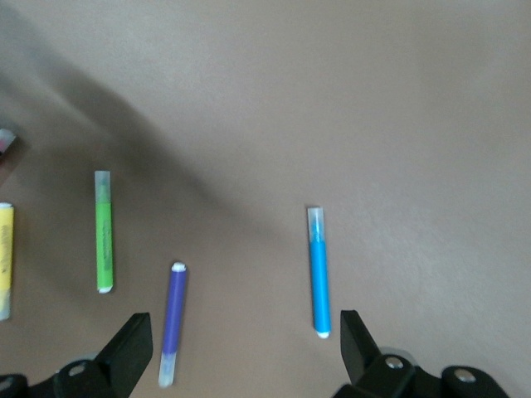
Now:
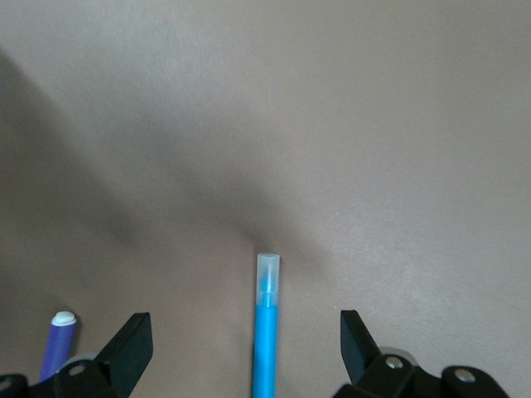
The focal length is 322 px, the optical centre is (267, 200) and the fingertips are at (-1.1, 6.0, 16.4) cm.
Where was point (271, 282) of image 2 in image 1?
[319, 226]
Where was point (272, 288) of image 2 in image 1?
[320, 229]
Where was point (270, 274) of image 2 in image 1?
[318, 220]
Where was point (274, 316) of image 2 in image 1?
[323, 248]
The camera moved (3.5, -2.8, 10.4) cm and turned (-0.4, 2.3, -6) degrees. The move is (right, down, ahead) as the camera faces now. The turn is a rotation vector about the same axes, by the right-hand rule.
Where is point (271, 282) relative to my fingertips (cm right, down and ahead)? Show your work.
Match in image 1: (319, 226)
Lens distortion: small
With the camera's turn undone = (319, 226) rotated by (0.4, -2.3, 6) degrees = (303, 228)
Shift in y = 228 - 282 = -54 px
Pixels from centre = 228 - 200 = 28 px
Depth = (focal length · move down - pixels from centre · move ahead) / shift = (322 · (-2.8) - 28 · 10.4) / (-54) = (-901.6 - 291.2) / (-54) = -1192.8 / (-54) = 22.1 cm
Right of the camera = (x - centre x) · depth / focal length = (271 - 267) · 22.1 / 322 = 0.3 cm
Down from the camera = (y - centre y) · depth / focal length = (282 - 200) · 22.1 / 322 = 5.6 cm
Offset = (right, down, depth) - fingertips = (0.3, 5.6, 22.1) - (-1.1, 6.0, 16.4) = (1.4, -0.4, 5.7) cm
Between the fingers? no
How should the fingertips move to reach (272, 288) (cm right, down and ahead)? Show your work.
Match in image 1: (320, 229)
Lens distortion: small
With the camera's turn undone = (320, 229) rotated by (0.4, -2.3, 6) degrees = (304, 231)
Shift in y = 231 - 288 = -57 px
Pixels from centre = 231 - 200 = 31 px
Depth = (focal length · move down - pixels from centre · move ahead) / shift = (322 · (-2.8) - 31 · 10.4) / (-57) = (-901.6 - 322.4) / (-57) = -1224 / (-57) = 21.5 cm
Right of the camera = (x - centre x) · depth / focal length = (272 - 267) · 21.5 / 322 = 0.3 cm
Down from the camera = (y - centre y) · depth / focal length = (288 - 200) · 21.5 / 322 = 5.9 cm
Offset = (right, down, depth) - fingertips = (0.3, 5.9, 21.5) - (-1.1, 6.0, 16.4) = (1.4, -0.1, 5.1) cm
Between the fingers? no
